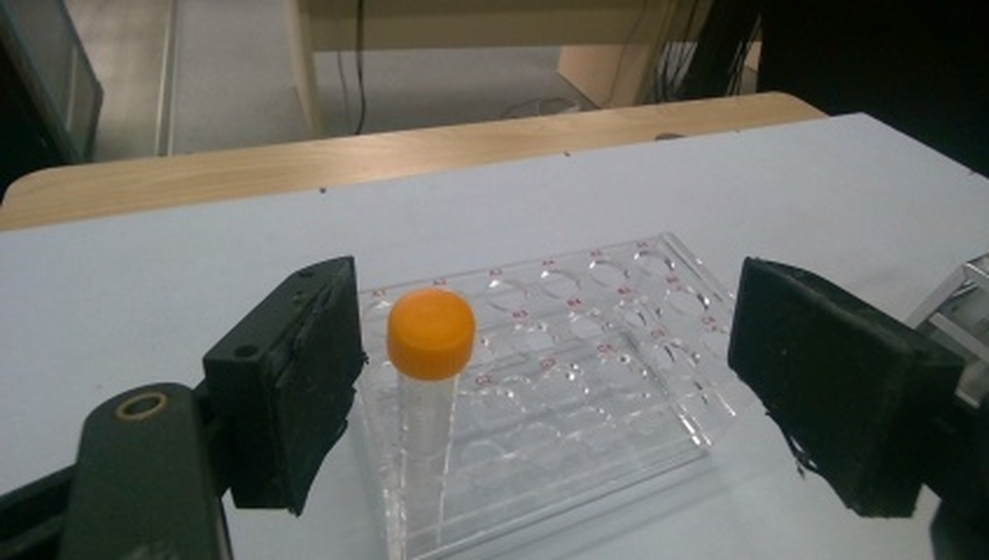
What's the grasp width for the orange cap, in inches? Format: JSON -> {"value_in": 0.8}
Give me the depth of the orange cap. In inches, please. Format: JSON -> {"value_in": 4.7}
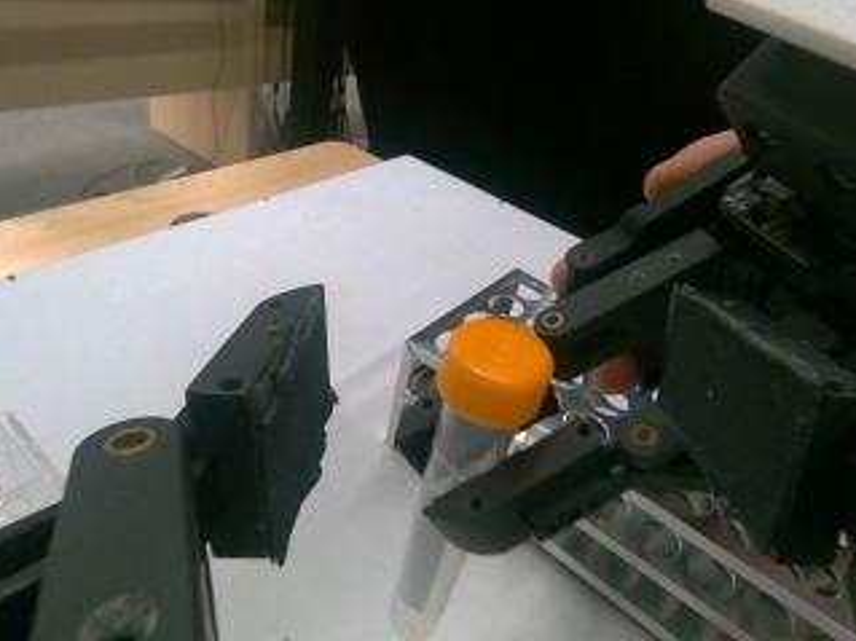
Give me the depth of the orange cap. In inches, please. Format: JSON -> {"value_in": 4.2}
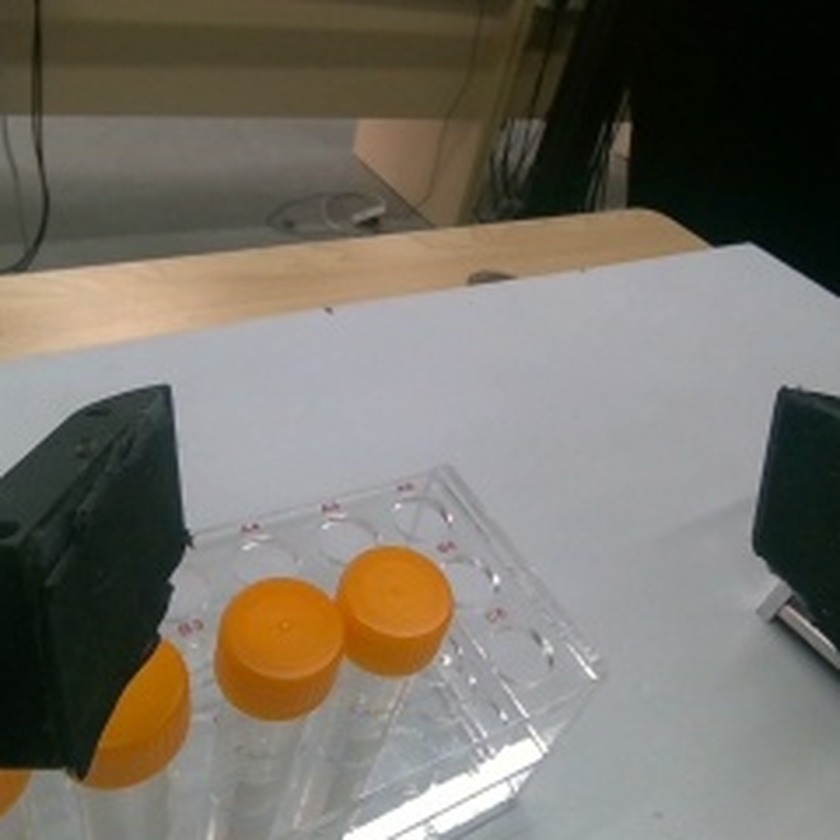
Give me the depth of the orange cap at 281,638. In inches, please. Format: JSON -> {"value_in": 4.8}
